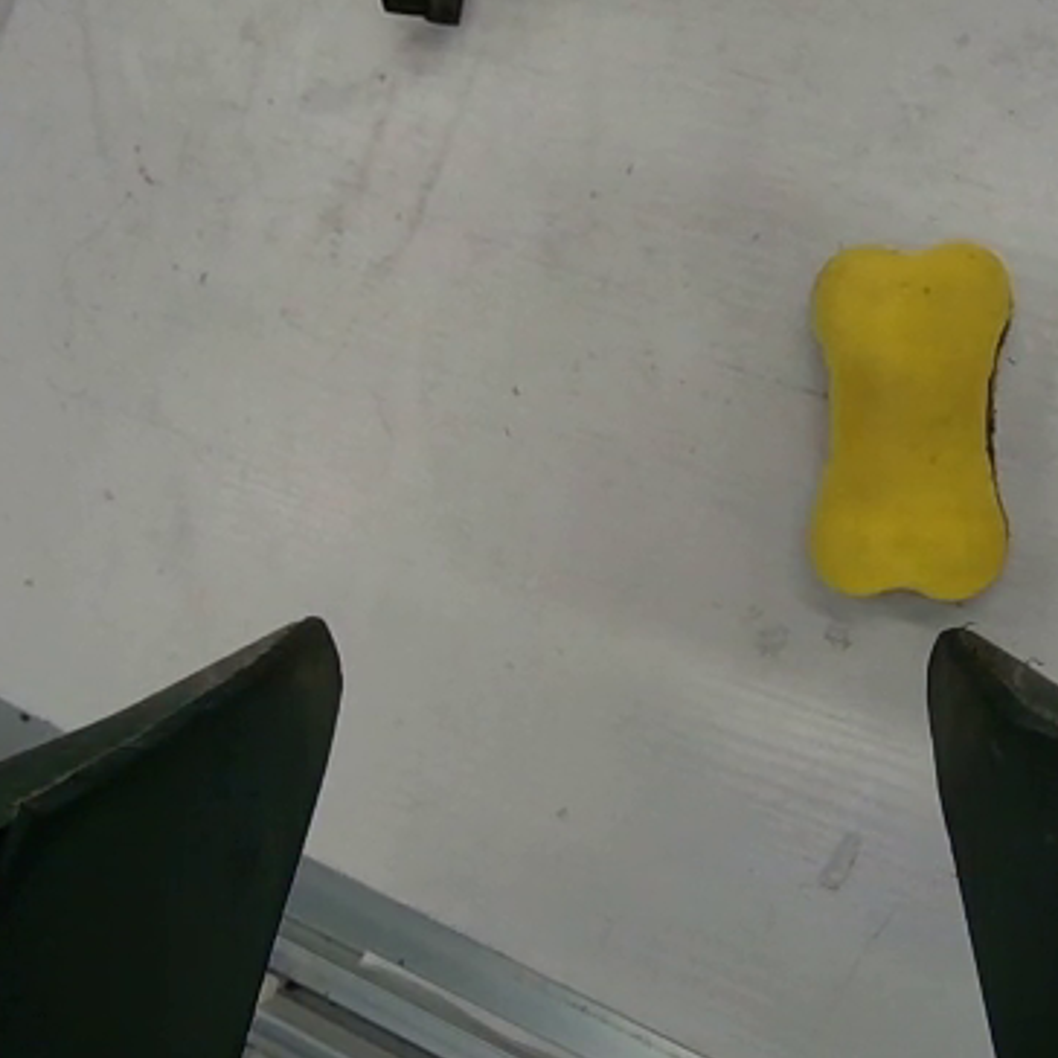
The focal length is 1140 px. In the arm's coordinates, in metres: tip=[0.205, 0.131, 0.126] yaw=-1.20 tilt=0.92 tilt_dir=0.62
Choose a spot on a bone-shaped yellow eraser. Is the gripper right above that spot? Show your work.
Bone-shaped yellow eraser: at (911, 417)
Going straight down, the gripper lands at: (801, 594)
Gap right in the image ~ 0.026 m
Gap up in the image ~ 0.038 m
Image right, in the arm's axes = (cos(yaw), sin(yaw)) = (cos(-1.20), sin(-1.20)) = (0.362, -0.932)
Image up, in the arm's axes = (-sin(yaw), cos(yaw)) = (0.932, 0.362)
Move = gap right * image right + gap up * image up = 0.026 * (0.362, -0.932) + 0.038 * (0.932, 0.362) = (0.045, -0.010) m
Goal = tip + move = (0.205, 0.131) + (0.045, -0.010) = (0.250, 0.121) m
Length of the move = sqrt(0.045**2 + (-0.010)**2) = 0.046 m
Lined up (within 0.02 m)? 0.046 >= 0.02, so no
